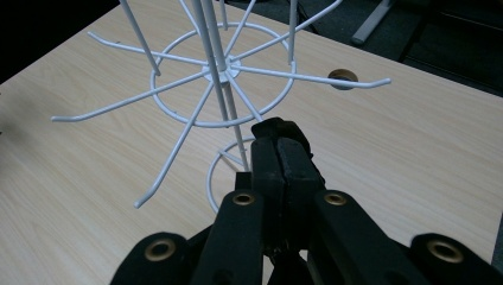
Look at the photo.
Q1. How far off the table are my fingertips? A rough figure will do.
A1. Roughly 23 centimeters.

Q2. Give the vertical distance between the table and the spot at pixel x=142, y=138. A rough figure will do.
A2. Roughly 0 centimeters.

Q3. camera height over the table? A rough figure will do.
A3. Roughly 33 centimeters.

